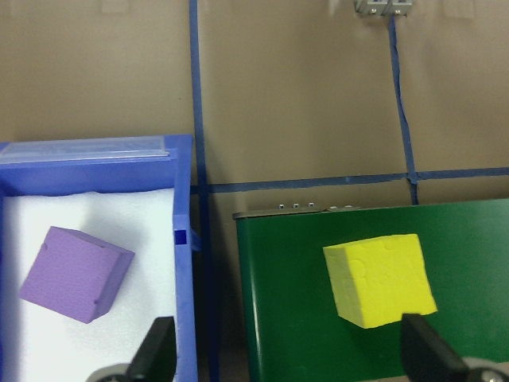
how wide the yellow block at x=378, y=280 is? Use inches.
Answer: 3.1 in
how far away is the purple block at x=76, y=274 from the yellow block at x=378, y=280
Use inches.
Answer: 9.5 in
